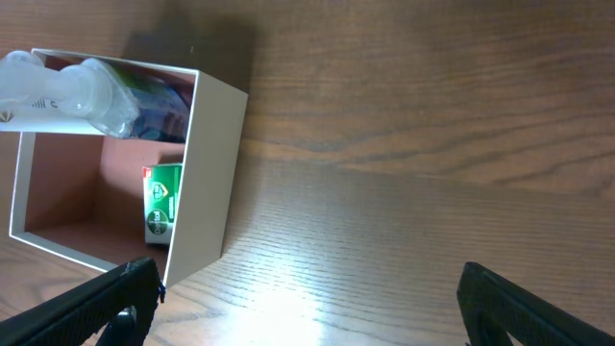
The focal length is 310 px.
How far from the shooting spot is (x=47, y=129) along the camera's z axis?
0.275 meters

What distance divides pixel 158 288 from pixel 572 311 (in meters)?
0.332

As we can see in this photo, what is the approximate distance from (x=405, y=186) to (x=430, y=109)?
0.076m

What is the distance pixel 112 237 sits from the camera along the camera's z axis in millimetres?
359

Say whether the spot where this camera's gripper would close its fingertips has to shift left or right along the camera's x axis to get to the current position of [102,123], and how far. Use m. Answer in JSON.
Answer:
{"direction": "left", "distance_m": 0.168}

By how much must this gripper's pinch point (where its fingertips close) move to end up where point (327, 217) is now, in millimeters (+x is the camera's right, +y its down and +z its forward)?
(23, 12, 224)

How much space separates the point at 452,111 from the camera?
286mm

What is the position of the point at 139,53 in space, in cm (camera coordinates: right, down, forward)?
(-19.9, -14.3, 37.3)

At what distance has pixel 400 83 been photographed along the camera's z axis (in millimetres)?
297

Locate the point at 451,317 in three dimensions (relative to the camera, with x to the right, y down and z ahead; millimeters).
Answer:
(137, 137, 290)

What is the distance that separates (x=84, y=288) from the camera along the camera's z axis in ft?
0.238

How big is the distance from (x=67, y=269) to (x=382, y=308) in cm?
40.9

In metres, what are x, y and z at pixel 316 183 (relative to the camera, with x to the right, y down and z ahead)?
(0.012, 0.012, 0.321)

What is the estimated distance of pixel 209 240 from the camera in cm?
32.1

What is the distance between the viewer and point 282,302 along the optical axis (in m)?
0.334

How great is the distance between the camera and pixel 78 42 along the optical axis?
1.302 ft

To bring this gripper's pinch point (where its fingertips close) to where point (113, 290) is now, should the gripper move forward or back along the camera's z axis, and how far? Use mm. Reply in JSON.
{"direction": "back", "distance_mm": 19}

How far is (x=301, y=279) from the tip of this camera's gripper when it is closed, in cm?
24.6

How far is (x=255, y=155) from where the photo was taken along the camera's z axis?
33.8 cm

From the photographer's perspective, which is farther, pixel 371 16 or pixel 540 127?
pixel 371 16

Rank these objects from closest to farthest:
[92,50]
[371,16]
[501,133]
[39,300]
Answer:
[501,133]
[371,16]
[92,50]
[39,300]

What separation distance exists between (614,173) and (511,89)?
0.105 metres

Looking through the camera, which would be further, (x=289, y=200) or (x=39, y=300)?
(x=39, y=300)

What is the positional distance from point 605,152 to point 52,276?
2.087 ft

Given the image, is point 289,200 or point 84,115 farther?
point 289,200

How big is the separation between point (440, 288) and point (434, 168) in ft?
0.372

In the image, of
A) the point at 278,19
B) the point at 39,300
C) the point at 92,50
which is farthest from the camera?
the point at 39,300
